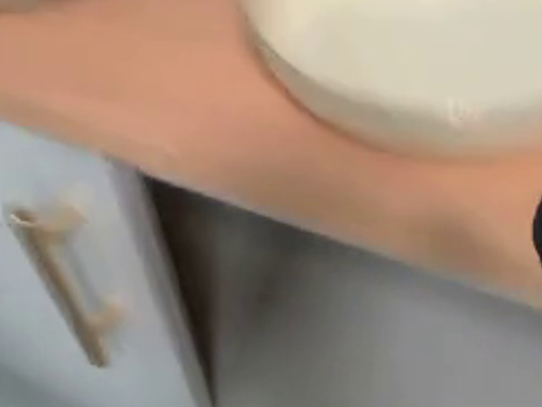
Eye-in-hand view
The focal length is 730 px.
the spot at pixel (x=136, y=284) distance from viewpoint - 404 millimetres.
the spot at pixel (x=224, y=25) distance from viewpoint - 298 millimetres.
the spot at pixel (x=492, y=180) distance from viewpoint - 232 millimetres.
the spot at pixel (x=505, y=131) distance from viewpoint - 220 millimetres.
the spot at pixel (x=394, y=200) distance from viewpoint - 233 millimetres.
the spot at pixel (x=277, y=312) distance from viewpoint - 595 millimetres.
